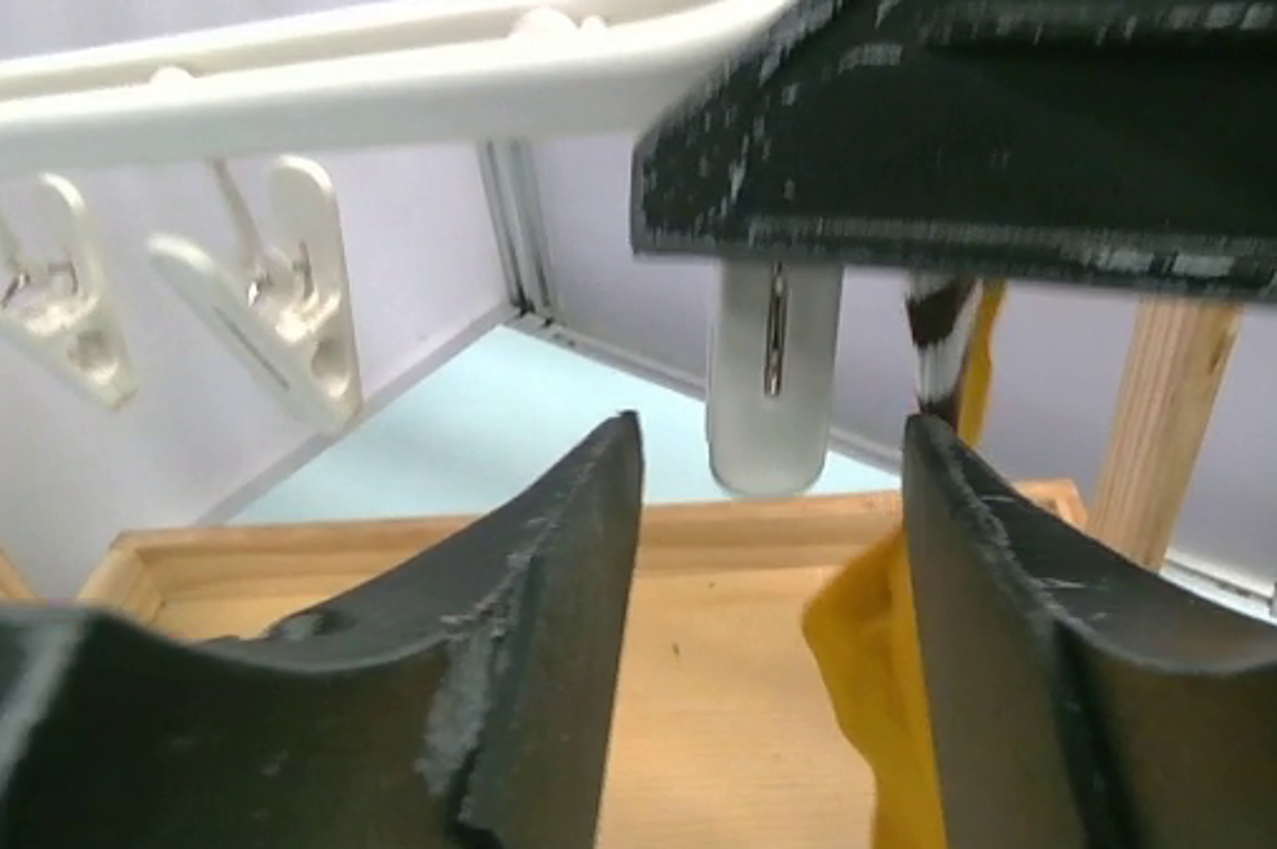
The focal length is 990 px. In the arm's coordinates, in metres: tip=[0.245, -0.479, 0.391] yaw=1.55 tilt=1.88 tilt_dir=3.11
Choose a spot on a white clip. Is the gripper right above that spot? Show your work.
White clip: at (775, 340)
Where the gripper would land: (768, 440)
Gap right in the picture ~ 0.002 m
Gap up in the picture ~ -0.017 m (measured parallel to the ground, though from here the point appears above the landing spot)
Picture right, in the arm's axes = (cos(yaw), sin(yaw)) = (cos(1.55), sin(1.55)) = (0.021, 1.000)
Picture up, in the arm's axes = (-sin(yaw), cos(yaw)) = (-1.000, 0.021)
Move = gap right * picture right + gap up * picture up = 0.002 * (0.021, 1.000) + (-0.017) * (-1.000, 0.021) = (0.017, 0.002) m
Goal = tip + move = (0.245, -0.479) + (0.017, 0.002) = (0.262, -0.477) m
Length of the move = sqrt(0.017**2 + 0.002**2) = 0.017 m
Lined up (within 0.02 m)? 0.017 < 0.02, so yes
